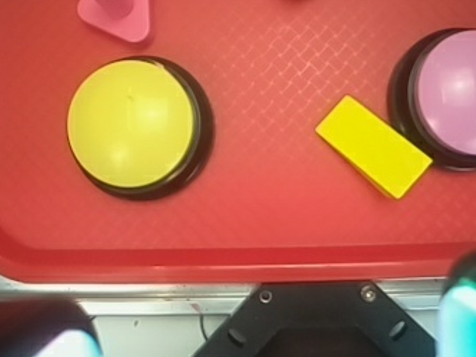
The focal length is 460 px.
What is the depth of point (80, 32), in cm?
28.5
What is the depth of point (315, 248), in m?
0.281
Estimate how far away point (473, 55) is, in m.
0.253
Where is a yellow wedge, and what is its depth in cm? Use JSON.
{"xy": [373, 146], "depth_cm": 26.9}
